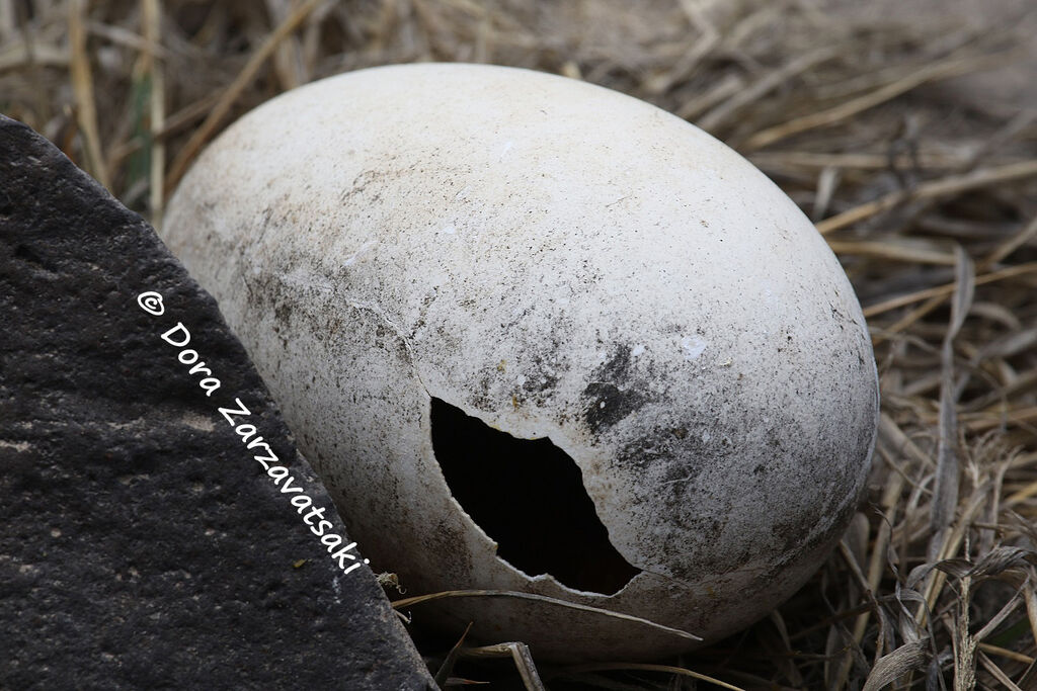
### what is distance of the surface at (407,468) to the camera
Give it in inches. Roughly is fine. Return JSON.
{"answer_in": 8}

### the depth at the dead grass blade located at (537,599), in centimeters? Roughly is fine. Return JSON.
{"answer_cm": 21}

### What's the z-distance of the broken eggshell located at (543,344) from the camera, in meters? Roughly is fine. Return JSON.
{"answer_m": 0.20}

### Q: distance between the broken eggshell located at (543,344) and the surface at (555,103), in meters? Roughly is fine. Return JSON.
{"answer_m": 0.04}

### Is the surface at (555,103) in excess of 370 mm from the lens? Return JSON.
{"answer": false}

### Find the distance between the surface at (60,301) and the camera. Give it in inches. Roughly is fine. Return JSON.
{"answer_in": 8}

